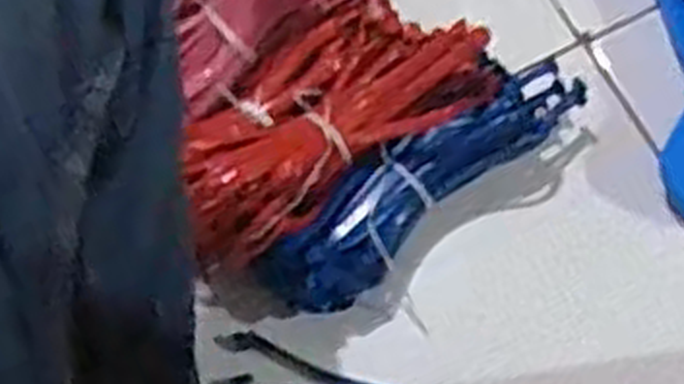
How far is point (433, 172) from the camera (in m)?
0.689
